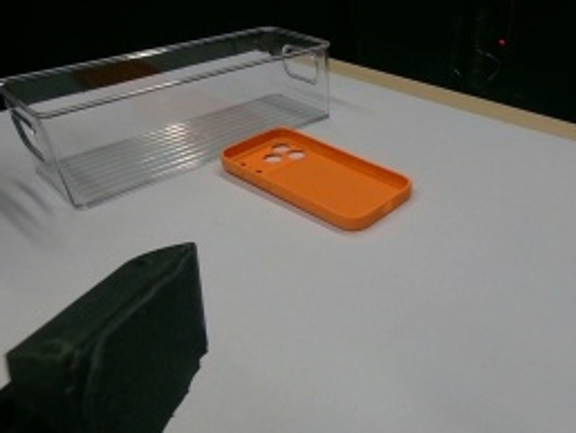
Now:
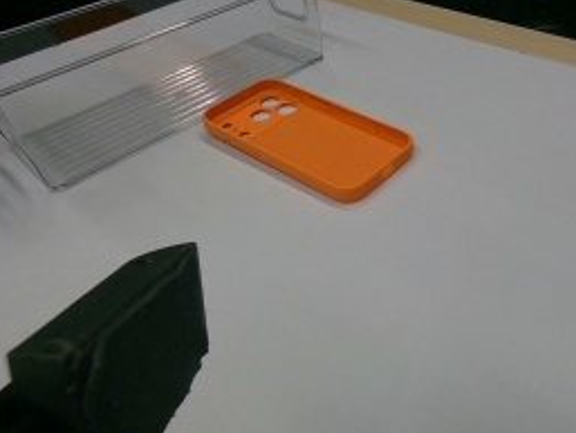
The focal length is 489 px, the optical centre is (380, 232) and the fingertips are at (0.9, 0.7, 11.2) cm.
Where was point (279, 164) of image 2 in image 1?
[290, 196]
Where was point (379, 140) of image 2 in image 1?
[380, 182]
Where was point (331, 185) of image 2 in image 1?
[338, 214]
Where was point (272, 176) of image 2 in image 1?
[282, 207]
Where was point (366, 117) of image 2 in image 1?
[368, 163]
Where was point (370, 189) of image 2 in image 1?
[373, 221]
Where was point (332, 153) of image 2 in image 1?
[338, 191]
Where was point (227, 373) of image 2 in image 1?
[225, 375]
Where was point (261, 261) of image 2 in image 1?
[271, 274]
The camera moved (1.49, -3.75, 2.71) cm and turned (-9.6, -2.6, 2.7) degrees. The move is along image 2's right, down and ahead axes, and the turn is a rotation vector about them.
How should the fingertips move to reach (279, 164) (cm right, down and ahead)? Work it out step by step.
Match in image 1: (290, 196)
Lens distortion: small
Corrected for the turn = (290, 196) rotated by (9.6, 2.6, -2.7) degrees = (307, 116)
Shift in y = 116 - 164 = -48 px
Pixels from centre = 116 - 232 = -116 px
Depth = (focal length * move down - pixels from centre * move ahead) / shift = (489 * (-3.75) - (-116) * 2.71) / (-48) = (-1833.75 - (-314.36)) / (-48) = -1519.39 / (-48) = 31.7 cm
Right of the camera = (x - centre x) * depth / focal length = (279 - 380) * 31.7 / 489 = -6.5 cm
Down from the camera = (y - centre y) * depth / focal length = (164 - 232) * 31.7 / 489 = -4.4 cm
Offset = (right, down, depth) - fingertips = (-6.5, -4.4, 31.7) - (0.9, 0.7, 11.2) = (-7.4, -5.1, 20.5) cm
Is that point where the fingertips would close? no
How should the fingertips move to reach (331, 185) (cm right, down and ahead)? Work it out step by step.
Match in image 1: (338, 214)
Lens distortion: small
Corrected for the turn = (338, 214) rotated by (9.6, 2.6, -2.7) degrees = (357, 132)
Shift in y = 132 - 185 = -53 px
Pixels from centre = 132 - 232 = -100 px
Depth = (focal length * move down - pixels from centre * move ahead) / shift = (489 * (-3.75) - (-100) * 2.71) / (-53) = (-1833.75 - (-271)) / (-53) = -1562.75 / (-53) = 29.5 cm
Right of the camera = (x - centre x) * depth / focal length = (331 - 380) * 29.5 / 489 = -3.0 cm
Down from the camera = (y - centre y) * depth / focal length = (185 - 232) * 29.5 / 489 = -2.8 cm
Offset = (right, down, depth) - fingertips = (-3.0, -2.8, 29.5) - (0.9, 0.7, 11.2) = (-3.9, -3.5, 18.3) cm
Is that point where the fingertips would close? no
